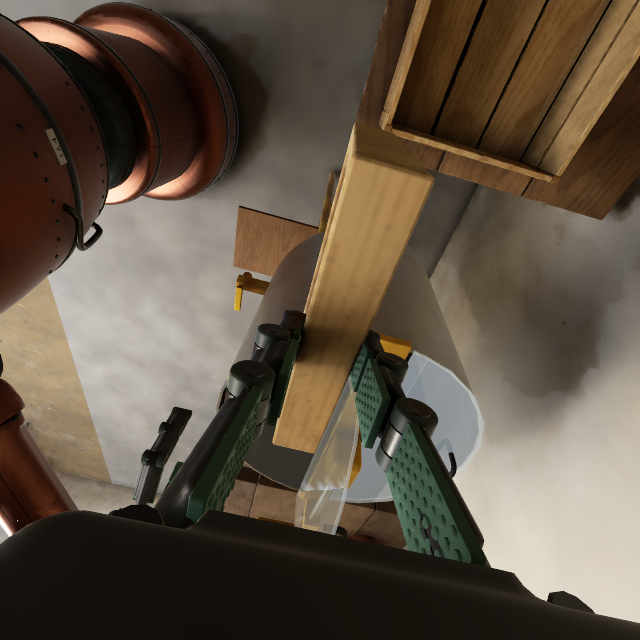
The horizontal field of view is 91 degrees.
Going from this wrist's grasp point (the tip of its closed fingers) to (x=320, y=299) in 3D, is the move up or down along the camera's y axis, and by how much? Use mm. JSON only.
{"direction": "up", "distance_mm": 28}

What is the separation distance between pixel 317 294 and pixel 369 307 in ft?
0.08

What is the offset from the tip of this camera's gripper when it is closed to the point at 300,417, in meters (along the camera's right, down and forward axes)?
(-0.016, 0.044, 0.031)

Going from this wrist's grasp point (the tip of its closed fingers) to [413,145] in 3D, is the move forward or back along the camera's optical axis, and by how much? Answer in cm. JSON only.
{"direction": "forward", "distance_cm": 33.8}

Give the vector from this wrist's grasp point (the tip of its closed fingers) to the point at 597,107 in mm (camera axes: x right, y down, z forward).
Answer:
(323, -268, 202)

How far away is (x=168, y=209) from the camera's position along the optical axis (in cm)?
133.3

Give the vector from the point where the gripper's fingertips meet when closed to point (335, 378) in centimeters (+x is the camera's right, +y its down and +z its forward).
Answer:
(0.5, 1.5, 0.8)

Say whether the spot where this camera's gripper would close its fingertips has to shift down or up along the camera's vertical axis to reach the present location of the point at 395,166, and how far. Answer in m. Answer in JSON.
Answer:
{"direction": "up", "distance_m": 0.073}

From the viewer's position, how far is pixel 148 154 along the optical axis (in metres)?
0.77

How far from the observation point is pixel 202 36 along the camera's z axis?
0.99 meters

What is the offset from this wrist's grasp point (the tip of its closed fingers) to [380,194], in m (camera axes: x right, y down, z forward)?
(0.019, -0.065, -0.051)

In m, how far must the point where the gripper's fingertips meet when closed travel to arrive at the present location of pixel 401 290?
0.38

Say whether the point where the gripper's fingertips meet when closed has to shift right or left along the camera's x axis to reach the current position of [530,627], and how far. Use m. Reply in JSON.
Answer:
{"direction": "right", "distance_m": 0.022}

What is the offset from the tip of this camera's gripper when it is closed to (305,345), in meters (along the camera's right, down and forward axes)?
(-0.012, -0.005, -0.004)

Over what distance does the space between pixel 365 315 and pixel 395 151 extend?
0.253 feet

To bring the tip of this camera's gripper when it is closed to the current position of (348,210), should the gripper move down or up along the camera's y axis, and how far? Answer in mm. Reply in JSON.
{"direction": "up", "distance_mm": 61}

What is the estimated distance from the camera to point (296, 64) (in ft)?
3.32

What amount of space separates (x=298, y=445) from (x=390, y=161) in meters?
0.18

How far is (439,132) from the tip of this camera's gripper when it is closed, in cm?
47.9

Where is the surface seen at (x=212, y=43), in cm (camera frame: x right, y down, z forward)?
(-34.1, -87.8, 100.1)
